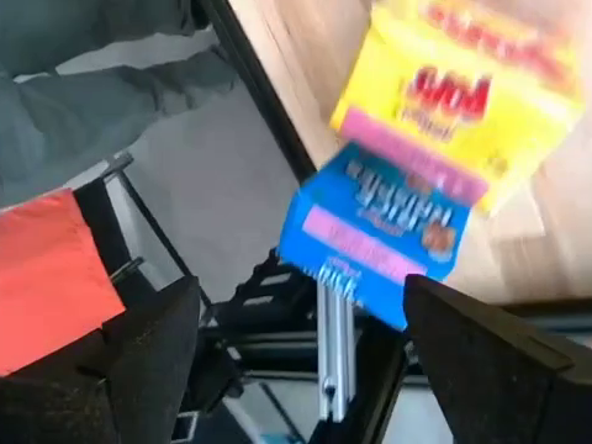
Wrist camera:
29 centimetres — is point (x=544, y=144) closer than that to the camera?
Yes.
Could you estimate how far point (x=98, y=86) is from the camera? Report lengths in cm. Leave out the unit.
68.6
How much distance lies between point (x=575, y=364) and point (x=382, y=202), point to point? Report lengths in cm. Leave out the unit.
13.2
